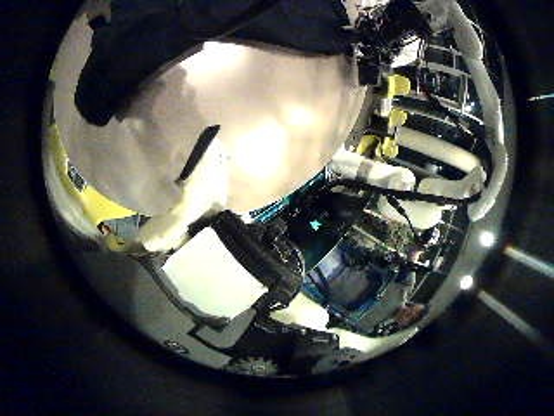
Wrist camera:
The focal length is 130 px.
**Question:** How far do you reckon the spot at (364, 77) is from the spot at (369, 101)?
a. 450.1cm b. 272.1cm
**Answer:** b

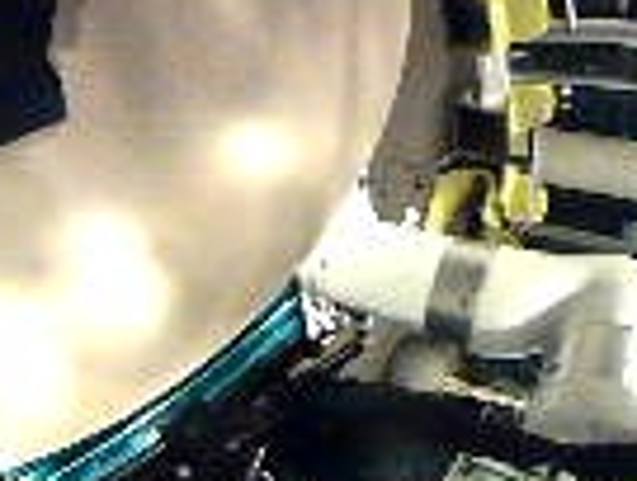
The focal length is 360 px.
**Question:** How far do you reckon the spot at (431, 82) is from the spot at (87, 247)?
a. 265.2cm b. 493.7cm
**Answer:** a

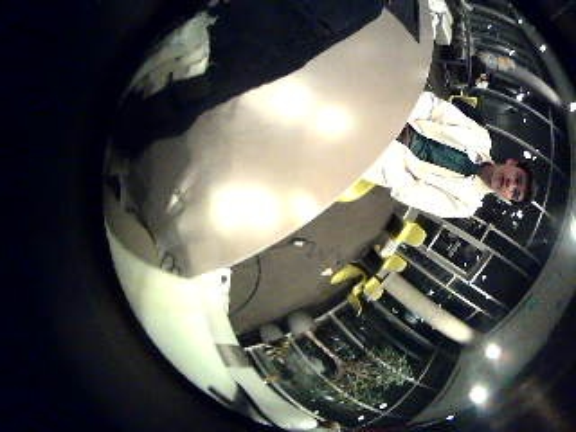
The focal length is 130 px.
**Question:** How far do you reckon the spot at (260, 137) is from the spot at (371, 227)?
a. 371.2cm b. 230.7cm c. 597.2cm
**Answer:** b

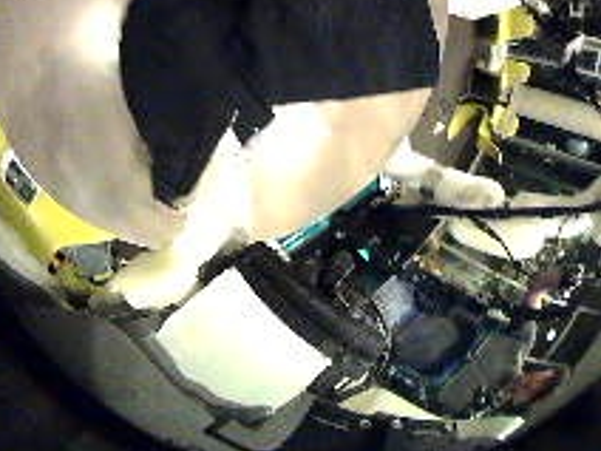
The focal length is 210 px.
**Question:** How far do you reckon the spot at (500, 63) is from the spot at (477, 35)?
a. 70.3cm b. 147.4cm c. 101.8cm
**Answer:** c

